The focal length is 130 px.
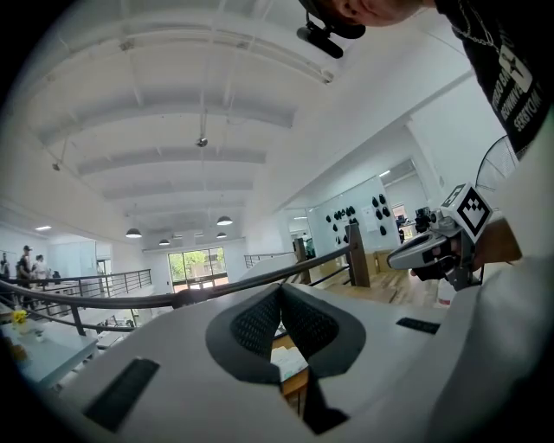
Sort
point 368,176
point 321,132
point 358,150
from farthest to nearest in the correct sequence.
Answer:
point 368,176 > point 321,132 > point 358,150

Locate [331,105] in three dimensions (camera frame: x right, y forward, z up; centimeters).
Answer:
(81.0, 149.3, 173.2)

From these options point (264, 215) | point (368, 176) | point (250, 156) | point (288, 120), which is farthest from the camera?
point (264, 215)

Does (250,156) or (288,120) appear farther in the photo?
(250,156)

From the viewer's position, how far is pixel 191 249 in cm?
529.5

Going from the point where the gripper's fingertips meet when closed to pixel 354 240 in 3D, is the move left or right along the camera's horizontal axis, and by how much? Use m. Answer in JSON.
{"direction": "right", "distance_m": 1.006}

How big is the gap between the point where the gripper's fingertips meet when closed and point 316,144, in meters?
2.335

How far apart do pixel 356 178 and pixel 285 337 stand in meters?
3.324

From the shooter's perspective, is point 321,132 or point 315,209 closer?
point 321,132

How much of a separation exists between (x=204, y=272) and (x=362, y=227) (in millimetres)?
6379

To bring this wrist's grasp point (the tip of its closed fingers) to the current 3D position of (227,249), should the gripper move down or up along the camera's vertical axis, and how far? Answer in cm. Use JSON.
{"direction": "down", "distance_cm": 132.0}

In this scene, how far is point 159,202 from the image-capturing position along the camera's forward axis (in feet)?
12.541

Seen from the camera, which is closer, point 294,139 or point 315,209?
point 294,139

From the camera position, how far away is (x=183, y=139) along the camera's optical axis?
219.1 cm

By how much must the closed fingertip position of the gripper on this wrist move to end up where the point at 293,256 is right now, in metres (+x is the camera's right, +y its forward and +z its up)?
(0.346, 2.691, -0.740)

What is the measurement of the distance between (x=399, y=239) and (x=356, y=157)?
2244 mm

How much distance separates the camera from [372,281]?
2.246m

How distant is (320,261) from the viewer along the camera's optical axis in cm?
121.8

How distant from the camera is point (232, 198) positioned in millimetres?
5399

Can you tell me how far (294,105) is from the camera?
2005mm

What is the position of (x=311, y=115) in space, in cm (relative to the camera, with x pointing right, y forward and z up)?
(58.3, 188.5, 183.9)

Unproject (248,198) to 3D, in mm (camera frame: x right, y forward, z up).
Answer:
(-1242, 5334, 920)

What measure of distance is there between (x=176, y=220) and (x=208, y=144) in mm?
4162

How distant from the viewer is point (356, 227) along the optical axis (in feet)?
5.260

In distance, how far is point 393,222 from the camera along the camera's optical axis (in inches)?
97.09

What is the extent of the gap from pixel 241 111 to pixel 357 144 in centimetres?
201.0

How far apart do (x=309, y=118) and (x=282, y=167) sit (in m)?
1.190
